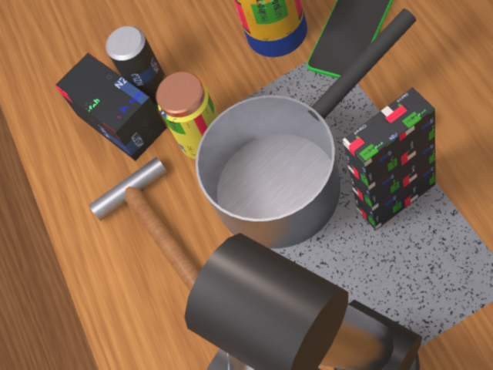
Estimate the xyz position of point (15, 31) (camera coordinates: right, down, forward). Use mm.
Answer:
(-357, -237, 1320)

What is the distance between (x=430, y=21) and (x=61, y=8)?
1.835 feet

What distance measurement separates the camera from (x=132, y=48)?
109.0cm

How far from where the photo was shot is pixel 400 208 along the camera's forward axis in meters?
1.058

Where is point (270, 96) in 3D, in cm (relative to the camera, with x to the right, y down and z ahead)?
(3.0, -10.9, 106.3)

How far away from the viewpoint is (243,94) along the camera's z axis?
46.73 inches

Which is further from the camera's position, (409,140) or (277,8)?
(277,8)

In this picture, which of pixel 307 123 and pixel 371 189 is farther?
pixel 307 123

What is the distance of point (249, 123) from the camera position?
111.0 centimetres

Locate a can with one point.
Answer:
(135, 60)

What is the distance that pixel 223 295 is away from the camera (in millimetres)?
528

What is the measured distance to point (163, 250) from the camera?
108.5 cm

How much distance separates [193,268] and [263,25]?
1.101 feet

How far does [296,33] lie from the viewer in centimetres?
117.6

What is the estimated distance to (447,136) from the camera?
1098 millimetres

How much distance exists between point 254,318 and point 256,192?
59.8 centimetres

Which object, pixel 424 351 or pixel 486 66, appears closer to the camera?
pixel 424 351

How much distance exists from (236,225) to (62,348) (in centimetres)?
92.9

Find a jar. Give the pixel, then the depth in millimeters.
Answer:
[186, 109], 1041 millimeters
